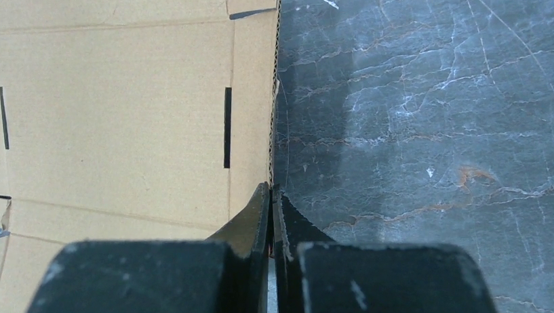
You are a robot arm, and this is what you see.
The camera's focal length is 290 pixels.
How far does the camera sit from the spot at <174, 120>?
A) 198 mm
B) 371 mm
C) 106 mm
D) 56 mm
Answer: A) 198 mm
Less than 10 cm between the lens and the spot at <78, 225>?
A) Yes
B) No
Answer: B) No
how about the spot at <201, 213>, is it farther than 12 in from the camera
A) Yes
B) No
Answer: B) No
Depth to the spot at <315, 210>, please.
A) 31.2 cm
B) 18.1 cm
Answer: B) 18.1 cm
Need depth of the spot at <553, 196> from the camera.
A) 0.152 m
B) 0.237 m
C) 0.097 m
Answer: A) 0.152 m
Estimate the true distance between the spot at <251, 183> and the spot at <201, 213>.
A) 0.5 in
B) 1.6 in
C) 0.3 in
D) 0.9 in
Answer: B) 1.6 in
